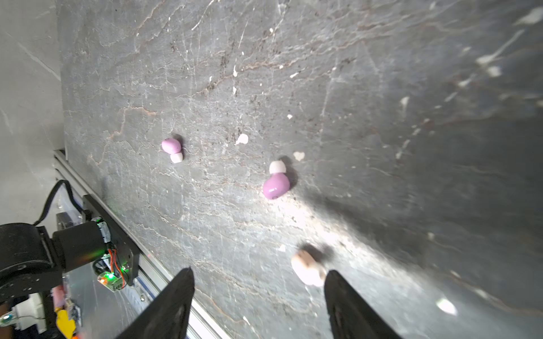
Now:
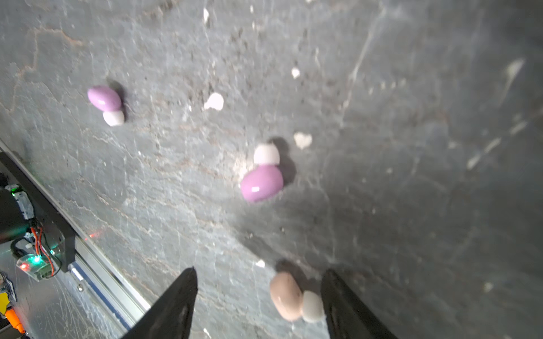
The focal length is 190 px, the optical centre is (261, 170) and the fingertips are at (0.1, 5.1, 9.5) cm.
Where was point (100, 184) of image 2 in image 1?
[163, 207]
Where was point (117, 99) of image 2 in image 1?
[179, 145]
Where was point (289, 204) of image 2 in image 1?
[296, 199]
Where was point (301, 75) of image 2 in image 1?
[293, 117]
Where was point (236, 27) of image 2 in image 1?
[253, 95]
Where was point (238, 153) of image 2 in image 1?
[259, 169]
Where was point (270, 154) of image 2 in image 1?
[279, 166]
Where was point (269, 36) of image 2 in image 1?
[272, 98]
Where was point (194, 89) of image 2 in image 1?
[229, 133]
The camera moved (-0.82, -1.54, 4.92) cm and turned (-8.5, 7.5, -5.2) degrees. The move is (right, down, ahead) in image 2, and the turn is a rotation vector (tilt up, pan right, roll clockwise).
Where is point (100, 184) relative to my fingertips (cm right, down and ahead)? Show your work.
Same point in image 1: (163, 207)
Lens distortion: small
Corrected for the turn = (163, 207) rotated by (8.5, -7.5, 5.2) degrees = (129, 169)
Disparity in x = 129 - 100 = 29 px
Pixels from centre = 129 - 261 = -132 px
Depth = (focal length · move right - pixels from centre · move ahead) / disparity = (190 · (-0.82) - (-132) · 4.92) / 29 = (-155.8 - (-649.44)) / 29 = 493.64 / 29 = 17.0 cm
Right of the camera = (x - centre x) · depth / focal length = (100 - 261) · 17.0 / 190 = -14.4 cm
Down from the camera = (y - centre y) · depth / focal length = (184 - 170) · 17.0 / 190 = 1.3 cm
From the fingertips = (right, down, depth) - fingertips = (-14.4, 1.3, 17.0) - (0.1, 5.1, 9.5) = (-14.5, -3.8, 7.5) cm
Between the fingers? no
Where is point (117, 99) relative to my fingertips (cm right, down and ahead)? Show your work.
Same point in image 1: (179, 145)
Lens distortion: small
Corrected for the turn = (179, 145) rotated by (8.5, -7.5, 5.2) degrees = (148, 103)
Disparity in x = 148 - 117 = 31 px
Pixels from centre = 148 - 261 = -113 px
Depth = (focal length · move right - pixels from centre · move ahead) / disparity = (190 · (-0.82) - (-113) · 4.92) / 31 = (-155.8 - (-555.96)) / 31 = 400.16 / 31 = 12.9 cm
Right of the camera ≈ -9.8 cm
Down from the camera ≈ -4.5 cm
From the fingertips = (right, down, depth) - fingertips = (-9.8, -4.5, 12.9) - (0.1, 5.1, 9.5) = (-9.9, -9.6, 3.4) cm
Between the fingers? no
